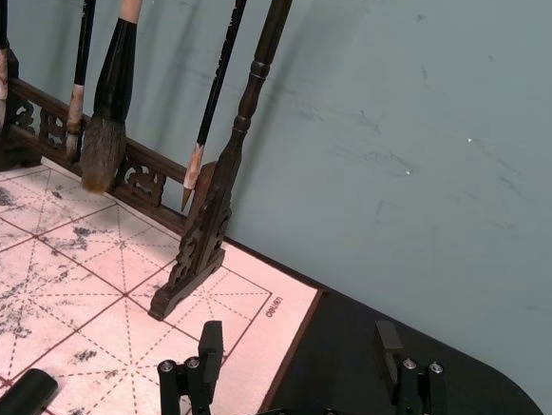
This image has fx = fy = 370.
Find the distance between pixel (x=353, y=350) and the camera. approximately 0.339 m
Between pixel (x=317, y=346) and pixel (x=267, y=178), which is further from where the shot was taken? pixel (x=267, y=178)
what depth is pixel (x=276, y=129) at approximately 0.399 m
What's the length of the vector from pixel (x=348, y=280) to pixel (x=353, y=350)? approximately 0.099 m
